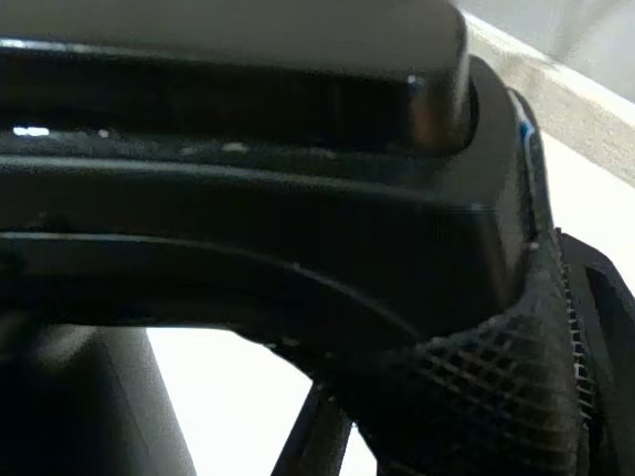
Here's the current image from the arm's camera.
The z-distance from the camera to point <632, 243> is 16.4 inches.
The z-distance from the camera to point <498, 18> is 21.8 inches.
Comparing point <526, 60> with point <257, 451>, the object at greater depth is point <526, 60>.
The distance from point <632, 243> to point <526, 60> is 7.0 inches.
